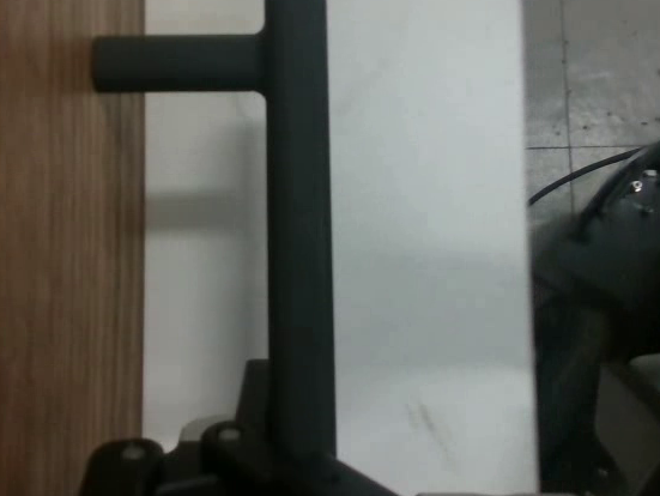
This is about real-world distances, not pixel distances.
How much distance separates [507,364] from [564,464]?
1.391 ft

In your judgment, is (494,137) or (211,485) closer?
(211,485)

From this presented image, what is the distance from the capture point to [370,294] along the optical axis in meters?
0.24

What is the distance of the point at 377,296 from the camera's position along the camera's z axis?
239 mm

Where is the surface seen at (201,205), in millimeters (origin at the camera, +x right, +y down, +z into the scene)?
(-43, -14, 243)

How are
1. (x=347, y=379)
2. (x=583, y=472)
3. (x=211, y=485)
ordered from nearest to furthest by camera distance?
1. (x=211, y=485)
2. (x=347, y=379)
3. (x=583, y=472)

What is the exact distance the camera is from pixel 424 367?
0.23 metres

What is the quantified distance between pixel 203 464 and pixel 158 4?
180 millimetres

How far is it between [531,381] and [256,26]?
0.15 metres

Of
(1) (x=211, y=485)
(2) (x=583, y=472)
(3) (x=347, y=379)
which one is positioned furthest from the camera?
(2) (x=583, y=472)

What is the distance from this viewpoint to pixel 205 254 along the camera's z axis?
0.792 feet

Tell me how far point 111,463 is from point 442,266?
0.15 m

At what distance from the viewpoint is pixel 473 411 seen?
0.23 metres

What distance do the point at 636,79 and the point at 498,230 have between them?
68.0cm

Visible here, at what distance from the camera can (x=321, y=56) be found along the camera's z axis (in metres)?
0.14

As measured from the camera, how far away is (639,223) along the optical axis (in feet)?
2.17

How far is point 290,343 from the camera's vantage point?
0.13 meters

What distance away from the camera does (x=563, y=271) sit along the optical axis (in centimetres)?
67.4

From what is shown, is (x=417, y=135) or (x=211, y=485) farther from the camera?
(x=417, y=135)

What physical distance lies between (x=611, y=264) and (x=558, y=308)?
6.0cm

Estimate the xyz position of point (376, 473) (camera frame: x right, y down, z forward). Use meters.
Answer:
(0.015, 0.072, 0.231)

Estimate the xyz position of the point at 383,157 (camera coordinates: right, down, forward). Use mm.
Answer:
(18, -31, 244)
